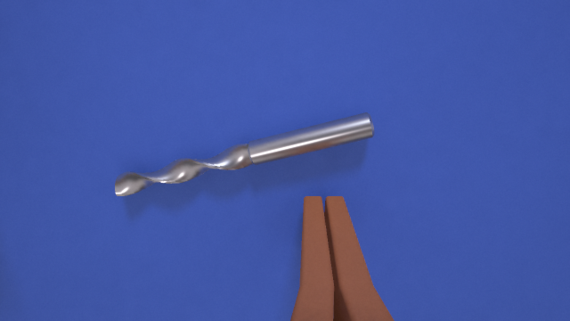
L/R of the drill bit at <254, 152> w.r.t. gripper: left
